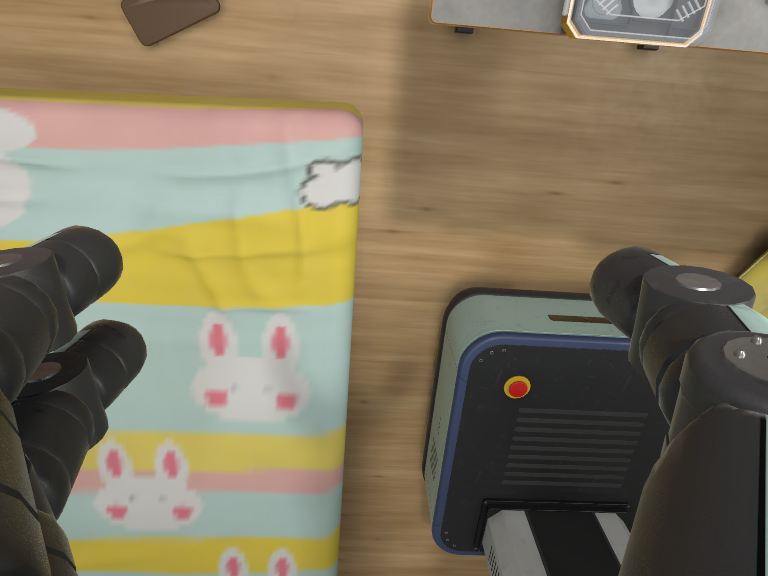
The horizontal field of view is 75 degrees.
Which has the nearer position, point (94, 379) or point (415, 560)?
point (94, 379)

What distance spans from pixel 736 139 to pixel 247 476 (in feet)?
3.76

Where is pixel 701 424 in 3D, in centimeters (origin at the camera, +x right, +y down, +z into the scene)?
(5.0, 2.1, 7.9)

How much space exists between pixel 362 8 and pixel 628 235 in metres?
0.70

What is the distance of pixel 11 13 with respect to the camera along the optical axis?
0.85 meters

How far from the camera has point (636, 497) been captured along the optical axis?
1025mm

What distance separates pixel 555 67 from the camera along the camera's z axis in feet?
3.02

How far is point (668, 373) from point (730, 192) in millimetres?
1156

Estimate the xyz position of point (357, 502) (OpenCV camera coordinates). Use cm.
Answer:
(-7.1, 57.8, 135.6)

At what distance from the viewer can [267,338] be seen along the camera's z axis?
0.82m

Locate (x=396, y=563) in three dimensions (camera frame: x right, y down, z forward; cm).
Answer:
(3.6, 80.1, 146.2)

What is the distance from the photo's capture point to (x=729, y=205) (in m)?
1.04

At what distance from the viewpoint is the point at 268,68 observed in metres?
0.91

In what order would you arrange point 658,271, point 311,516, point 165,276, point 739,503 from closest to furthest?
point 739,503, point 658,271, point 165,276, point 311,516

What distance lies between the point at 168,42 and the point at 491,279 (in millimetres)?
768

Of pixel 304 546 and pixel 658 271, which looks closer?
pixel 658 271

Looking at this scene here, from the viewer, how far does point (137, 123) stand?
2.212 feet

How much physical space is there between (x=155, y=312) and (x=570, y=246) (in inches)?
32.11

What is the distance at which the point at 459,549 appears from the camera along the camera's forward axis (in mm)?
1069

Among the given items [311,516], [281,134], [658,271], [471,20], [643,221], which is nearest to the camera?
[658,271]

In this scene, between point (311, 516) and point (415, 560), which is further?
point (415, 560)

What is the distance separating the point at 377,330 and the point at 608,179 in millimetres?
576

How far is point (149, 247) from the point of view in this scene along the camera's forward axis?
2.435 ft
